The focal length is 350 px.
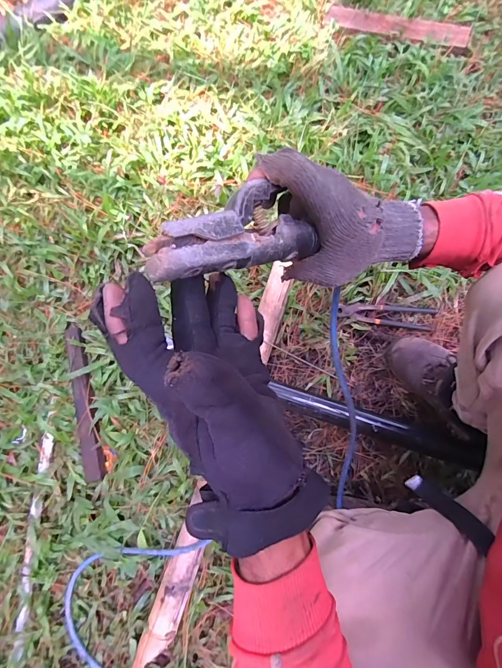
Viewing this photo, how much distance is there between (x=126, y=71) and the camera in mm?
983

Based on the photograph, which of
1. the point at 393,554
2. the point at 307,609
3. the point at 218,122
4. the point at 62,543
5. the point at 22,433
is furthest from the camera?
the point at 218,122

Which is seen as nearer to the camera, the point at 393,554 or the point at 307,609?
the point at 307,609

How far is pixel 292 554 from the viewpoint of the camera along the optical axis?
228mm

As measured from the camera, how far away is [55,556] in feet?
2.25

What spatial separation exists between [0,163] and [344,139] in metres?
0.86

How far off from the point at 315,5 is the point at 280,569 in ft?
4.54

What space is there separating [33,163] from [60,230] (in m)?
0.20

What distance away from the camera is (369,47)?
37.62 inches

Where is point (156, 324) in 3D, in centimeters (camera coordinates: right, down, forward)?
(-5.8, -0.5, 22.7)

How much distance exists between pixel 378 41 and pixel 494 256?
952 millimetres

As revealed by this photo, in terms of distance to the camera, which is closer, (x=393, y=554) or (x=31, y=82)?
(x=393, y=554)

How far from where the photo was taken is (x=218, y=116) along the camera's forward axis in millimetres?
937

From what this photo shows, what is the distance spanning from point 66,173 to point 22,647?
3.328ft

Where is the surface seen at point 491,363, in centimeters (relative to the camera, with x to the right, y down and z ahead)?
(25.0, 3.1, 33.9)

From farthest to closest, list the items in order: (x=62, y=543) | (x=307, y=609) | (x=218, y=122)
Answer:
(x=218, y=122)
(x=62, y=543)
(x=307, y=609)

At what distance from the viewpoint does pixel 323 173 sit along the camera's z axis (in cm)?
30.5

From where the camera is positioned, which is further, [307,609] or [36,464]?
[36,464]

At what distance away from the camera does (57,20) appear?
1107 millimetres

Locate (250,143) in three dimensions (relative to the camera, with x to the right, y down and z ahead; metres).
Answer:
(0.005, -0.467, 0.873)

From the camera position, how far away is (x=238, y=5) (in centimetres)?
106.1

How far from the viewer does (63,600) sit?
2.227 ft

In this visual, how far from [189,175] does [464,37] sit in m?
0.85
